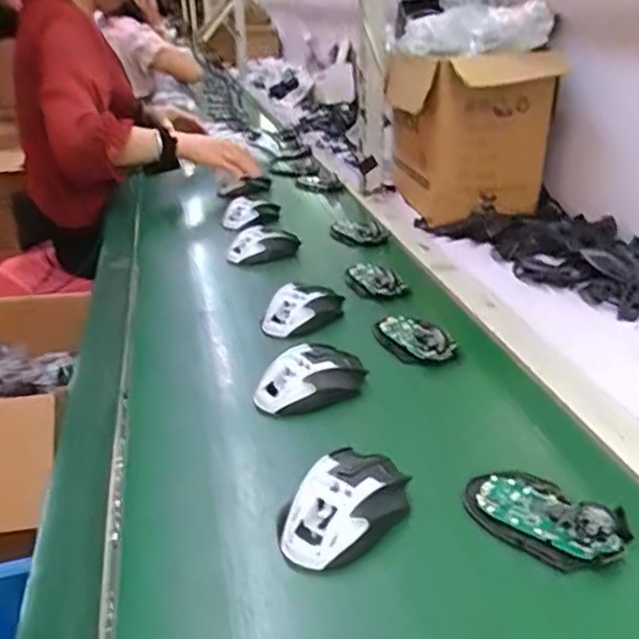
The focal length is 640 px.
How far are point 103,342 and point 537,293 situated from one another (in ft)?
1.83

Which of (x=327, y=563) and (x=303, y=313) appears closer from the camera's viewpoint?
(x=327, y=563)

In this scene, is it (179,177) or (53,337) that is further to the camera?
(179,177)

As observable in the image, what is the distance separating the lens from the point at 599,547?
1.456ft

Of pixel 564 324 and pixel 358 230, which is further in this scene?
pixel 358 230

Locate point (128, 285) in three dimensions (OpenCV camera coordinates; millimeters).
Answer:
(-261, -46, 881)

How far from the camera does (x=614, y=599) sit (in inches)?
22.70

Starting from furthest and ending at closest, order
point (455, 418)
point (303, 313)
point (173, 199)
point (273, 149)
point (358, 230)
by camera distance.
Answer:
1. point (273, 149)
2. point (173, 199)
3. point (358, 230)
4. point (455, 418)
5. point (303, 313)

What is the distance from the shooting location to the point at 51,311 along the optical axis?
117.5 centimetres

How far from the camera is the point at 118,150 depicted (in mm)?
1169

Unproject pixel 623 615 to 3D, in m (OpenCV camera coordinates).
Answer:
(0.271, 0.264, 0.573)

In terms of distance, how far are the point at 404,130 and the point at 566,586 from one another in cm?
80.3

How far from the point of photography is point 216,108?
2.28m

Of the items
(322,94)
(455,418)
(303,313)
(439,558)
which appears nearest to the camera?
(439,558)

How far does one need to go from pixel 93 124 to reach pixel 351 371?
0.79 meters

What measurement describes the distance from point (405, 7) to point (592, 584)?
39.31 inches

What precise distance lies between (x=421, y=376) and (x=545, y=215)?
0.44 m

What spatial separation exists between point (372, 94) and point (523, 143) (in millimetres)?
298

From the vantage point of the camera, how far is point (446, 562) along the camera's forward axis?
57.4cm

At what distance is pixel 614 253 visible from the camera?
32.66 inches

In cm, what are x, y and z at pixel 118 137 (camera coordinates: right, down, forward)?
(-35.5, -32.2, 113.8)

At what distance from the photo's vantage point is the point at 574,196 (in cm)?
104.8

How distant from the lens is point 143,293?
87.8cm
